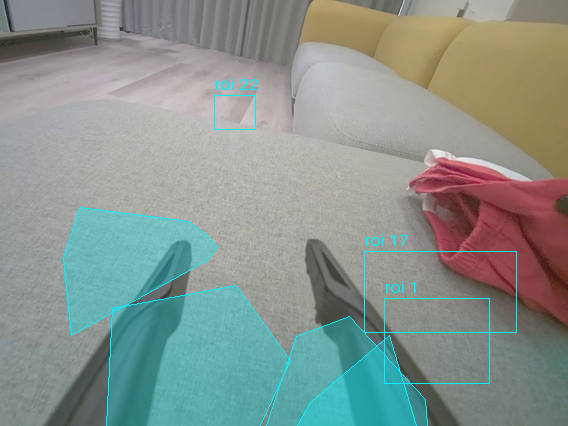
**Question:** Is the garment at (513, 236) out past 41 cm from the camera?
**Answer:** No

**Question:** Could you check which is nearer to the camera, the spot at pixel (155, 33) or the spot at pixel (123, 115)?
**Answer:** The spot at pixel (123, 115)

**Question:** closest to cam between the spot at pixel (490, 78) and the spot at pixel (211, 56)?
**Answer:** The spot at pixel (490, 78)

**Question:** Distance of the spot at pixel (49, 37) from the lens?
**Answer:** About 221.3 cm

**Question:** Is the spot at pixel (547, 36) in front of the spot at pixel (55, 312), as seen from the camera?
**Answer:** No

